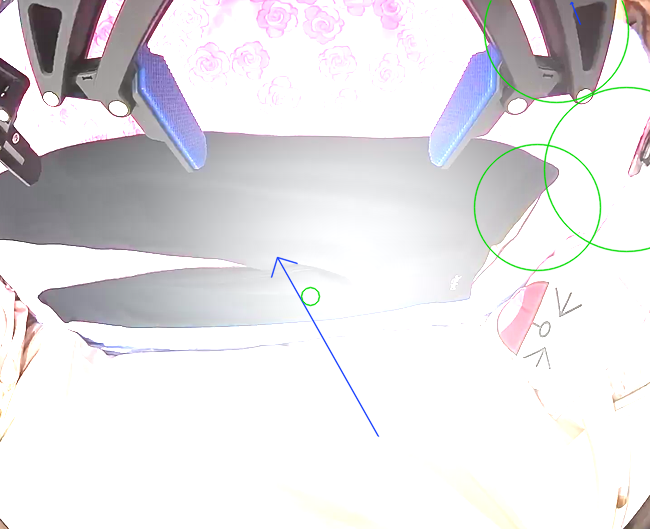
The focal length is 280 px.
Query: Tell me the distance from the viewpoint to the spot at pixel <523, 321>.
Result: 52.5 cm
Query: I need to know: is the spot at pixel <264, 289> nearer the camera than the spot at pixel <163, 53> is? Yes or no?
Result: No
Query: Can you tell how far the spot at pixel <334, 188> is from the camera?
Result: 27.9 cm
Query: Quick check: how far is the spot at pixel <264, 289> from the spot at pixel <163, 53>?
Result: 30.3 cm
